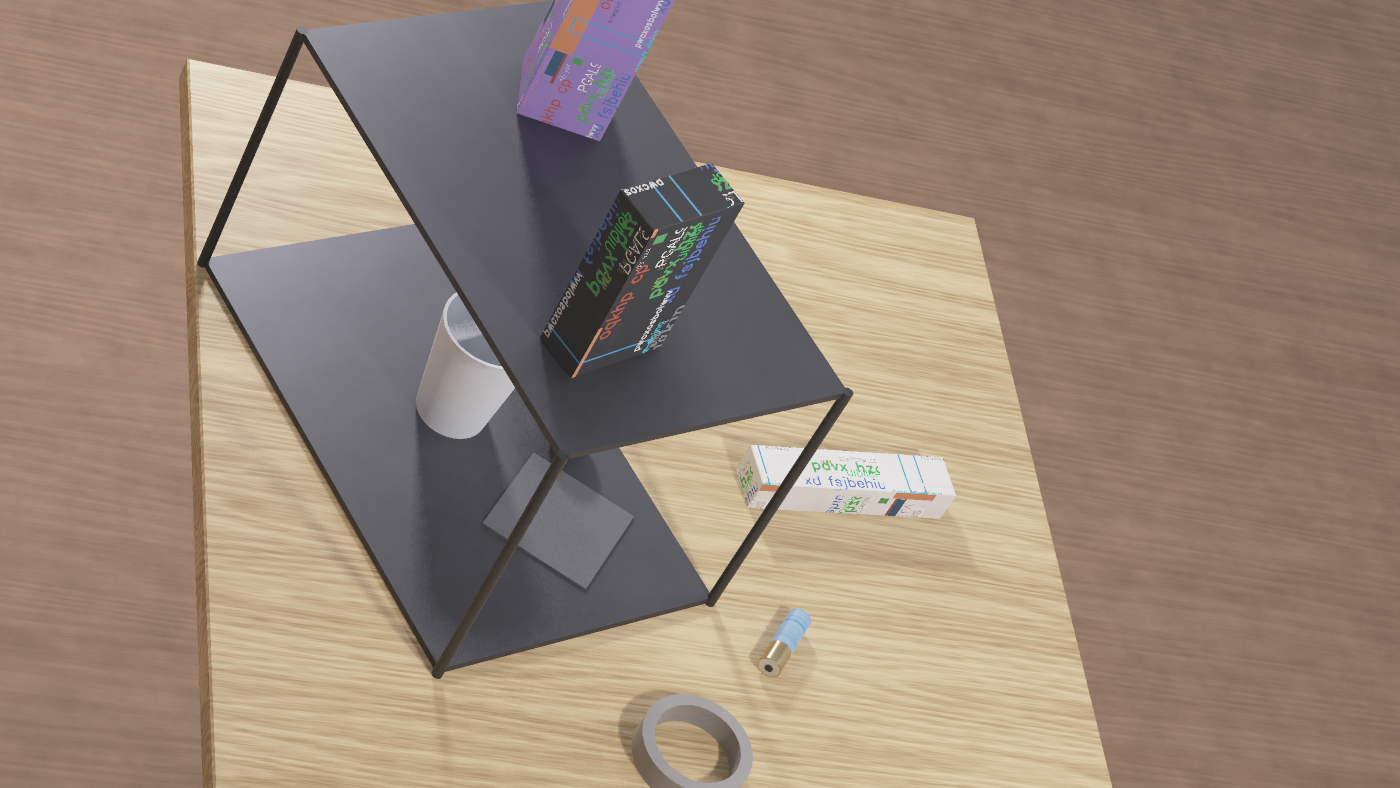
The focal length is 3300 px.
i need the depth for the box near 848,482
Estimated at 2.94 m.
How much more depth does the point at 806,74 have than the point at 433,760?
The point at 806,74 is farther by 2.05 m.
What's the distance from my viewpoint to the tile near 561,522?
2.81 m.
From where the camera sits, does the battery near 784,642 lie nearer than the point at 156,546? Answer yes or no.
Yes
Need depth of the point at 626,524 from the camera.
That's 2.83 m.
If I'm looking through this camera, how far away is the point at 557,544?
2.79 m.
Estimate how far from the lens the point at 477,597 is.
2.58 m, roughly.
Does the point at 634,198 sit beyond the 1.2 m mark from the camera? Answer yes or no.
Yes
